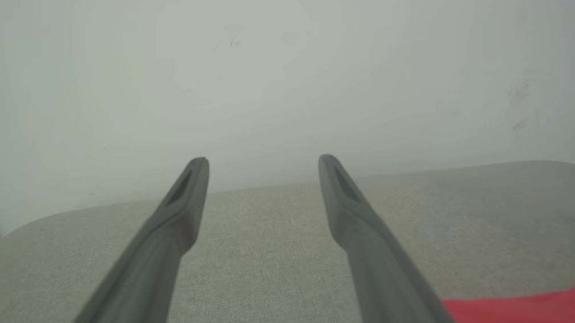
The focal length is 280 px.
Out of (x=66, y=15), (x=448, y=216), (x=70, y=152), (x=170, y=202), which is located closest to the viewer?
(x=170, y=202)

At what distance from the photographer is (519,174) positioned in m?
0.519

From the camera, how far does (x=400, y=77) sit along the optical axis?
0.653 metres

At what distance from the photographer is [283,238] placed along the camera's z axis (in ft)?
1.208

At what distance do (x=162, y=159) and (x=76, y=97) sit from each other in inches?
8.66

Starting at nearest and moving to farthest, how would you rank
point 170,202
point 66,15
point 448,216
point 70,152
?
point 170,202 → point 448,216 → point 66,15 → point 70,152

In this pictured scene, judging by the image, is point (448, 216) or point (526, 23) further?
point (526, 23)

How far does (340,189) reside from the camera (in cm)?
8.7

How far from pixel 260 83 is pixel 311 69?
118 millimetres

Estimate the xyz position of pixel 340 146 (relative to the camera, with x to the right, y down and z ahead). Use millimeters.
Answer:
(132, -39, 698)

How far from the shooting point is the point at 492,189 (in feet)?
1.529

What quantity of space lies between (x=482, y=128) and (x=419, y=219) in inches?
20.37

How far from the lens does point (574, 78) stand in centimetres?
73.3

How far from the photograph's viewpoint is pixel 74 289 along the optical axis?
30.0 cm

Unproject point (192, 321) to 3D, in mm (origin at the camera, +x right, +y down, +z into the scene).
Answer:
(-89, 150, 264)

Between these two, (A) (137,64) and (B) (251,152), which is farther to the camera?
(B) (251,152)

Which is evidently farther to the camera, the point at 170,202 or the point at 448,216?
the point at 448,216

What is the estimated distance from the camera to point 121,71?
555mm

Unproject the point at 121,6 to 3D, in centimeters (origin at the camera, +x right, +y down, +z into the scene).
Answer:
(-32.5, -30.4, 50.7)

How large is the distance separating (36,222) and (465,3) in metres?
0.973

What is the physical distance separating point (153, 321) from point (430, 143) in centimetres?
79.6

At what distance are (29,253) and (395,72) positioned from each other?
0.749 metres

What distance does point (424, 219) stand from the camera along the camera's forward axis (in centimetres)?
39.4
